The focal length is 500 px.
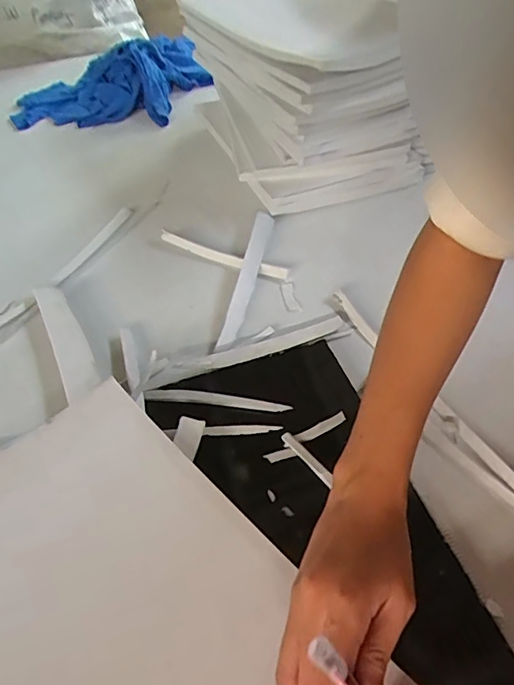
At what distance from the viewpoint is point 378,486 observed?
0.984 ft

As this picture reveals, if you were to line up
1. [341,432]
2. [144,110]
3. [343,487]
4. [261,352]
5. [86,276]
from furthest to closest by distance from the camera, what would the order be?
1. [144,110]
2. [86,276]
3. [261,352]
4. [341,432]
5. [343,487]

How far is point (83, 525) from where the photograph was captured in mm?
343

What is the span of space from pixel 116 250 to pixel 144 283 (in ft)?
0.205

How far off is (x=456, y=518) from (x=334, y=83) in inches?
16.97

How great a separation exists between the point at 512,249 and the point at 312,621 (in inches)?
10.01

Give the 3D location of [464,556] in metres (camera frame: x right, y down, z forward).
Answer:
(0.152, 0.156, 0.368)

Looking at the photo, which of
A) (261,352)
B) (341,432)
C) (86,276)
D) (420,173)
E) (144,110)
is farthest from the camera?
(144,110)

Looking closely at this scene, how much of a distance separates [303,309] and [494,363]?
0.639 feet

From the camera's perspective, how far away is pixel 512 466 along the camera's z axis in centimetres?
41.5

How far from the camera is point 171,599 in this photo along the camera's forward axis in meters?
0.322

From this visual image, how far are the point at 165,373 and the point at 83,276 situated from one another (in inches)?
7.38

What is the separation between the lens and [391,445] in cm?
31.2

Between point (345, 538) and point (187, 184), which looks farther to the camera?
point (187, 184)

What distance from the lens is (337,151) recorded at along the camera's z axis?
0.593 metres

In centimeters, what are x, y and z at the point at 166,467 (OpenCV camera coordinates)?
(-6.7, 9.3, 37.4)

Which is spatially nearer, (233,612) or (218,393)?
(233,612)

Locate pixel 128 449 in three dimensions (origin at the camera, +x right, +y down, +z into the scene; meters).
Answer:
(-0.097, 0.080, 0.377)

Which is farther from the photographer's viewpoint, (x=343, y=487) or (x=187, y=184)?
(x=187, y=184)

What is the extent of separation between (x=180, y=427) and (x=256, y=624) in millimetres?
152

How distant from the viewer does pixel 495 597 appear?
0.347 meters

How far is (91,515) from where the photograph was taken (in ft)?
1.143

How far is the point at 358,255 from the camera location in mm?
589
